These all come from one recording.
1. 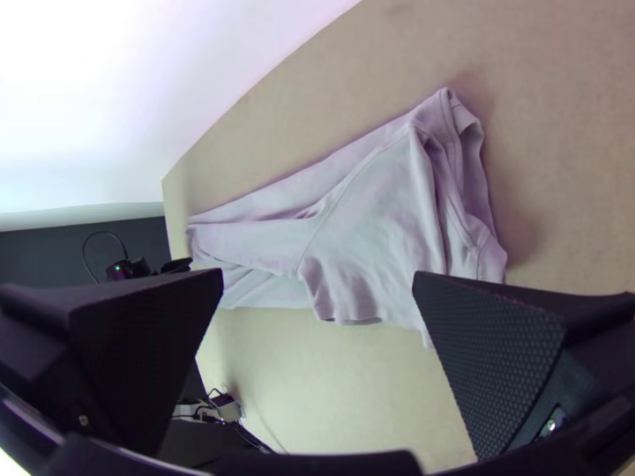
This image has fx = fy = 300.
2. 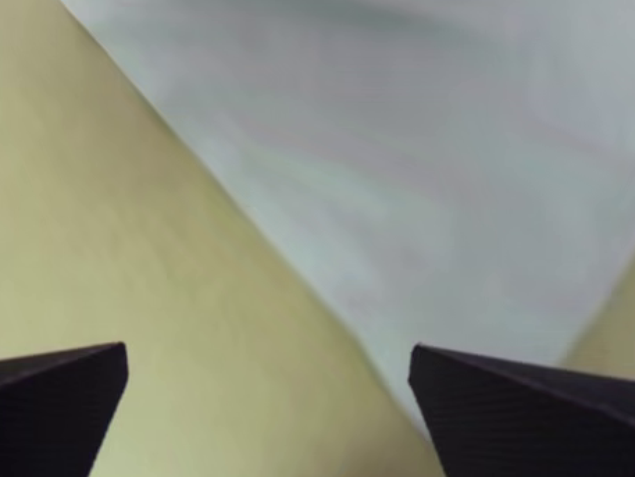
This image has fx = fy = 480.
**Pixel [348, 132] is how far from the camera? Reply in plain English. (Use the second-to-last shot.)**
The camera's distance to pixel [348, 132] comes out to 30.6 centimetres.

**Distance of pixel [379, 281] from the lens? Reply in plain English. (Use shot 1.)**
The depth of pixel [379, 281] is 29.8 centimetres.

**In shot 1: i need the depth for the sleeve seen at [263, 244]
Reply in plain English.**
The sleeve seen at [263, 244] is at a depth of 43.8 centimetres.

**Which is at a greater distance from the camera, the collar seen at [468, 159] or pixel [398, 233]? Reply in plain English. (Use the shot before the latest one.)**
Comparing the collar seen at [468, 159] with pixel [398, 233], the object at greater depth is pixel [398, 233].

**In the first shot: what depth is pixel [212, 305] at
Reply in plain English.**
Pixel [212, 305] is at a depth of 9.8 centimetres.

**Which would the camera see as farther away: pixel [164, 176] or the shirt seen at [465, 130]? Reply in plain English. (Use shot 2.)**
As for pixel [164, 176] and the shirt seen at [465, 130], the farther away is the shirt seen at [465, 130].

